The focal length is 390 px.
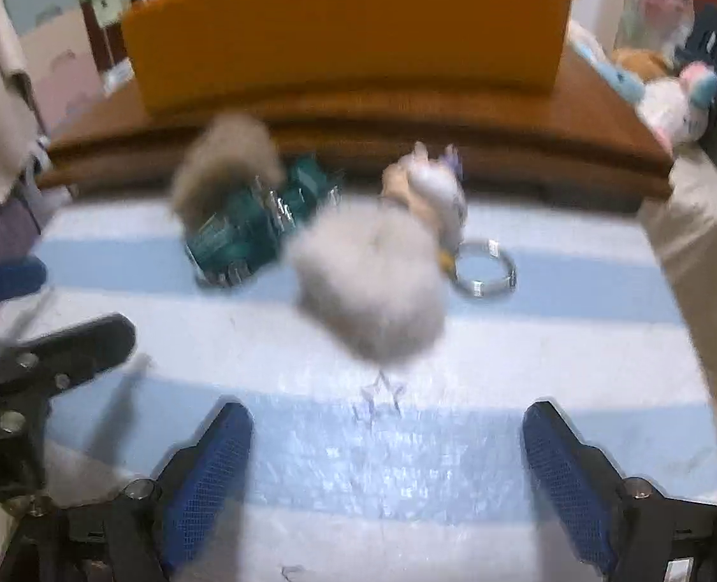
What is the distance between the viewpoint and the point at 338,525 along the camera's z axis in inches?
3.81

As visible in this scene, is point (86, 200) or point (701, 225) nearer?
point (86, 200)

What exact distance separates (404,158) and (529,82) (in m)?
0.095

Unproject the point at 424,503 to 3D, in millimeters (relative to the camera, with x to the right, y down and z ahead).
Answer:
(18, 61, 99)

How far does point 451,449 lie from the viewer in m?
0.109

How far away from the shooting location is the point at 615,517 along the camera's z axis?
56 mm

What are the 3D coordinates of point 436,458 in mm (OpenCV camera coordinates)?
(23, 50, 108)

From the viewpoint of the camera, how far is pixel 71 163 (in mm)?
197

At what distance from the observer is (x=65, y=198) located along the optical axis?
218 mm

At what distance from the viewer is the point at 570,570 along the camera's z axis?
0.263 ft

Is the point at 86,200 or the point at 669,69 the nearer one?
the point at 86,200

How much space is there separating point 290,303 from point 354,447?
61mm

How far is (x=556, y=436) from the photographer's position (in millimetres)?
86

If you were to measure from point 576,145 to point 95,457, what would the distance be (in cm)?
24.2

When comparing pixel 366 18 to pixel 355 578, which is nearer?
pixel 355 578

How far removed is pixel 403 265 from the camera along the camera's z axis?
4.75 inches

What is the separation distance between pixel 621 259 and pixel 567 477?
12.4 cm

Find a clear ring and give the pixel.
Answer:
(484, 266)
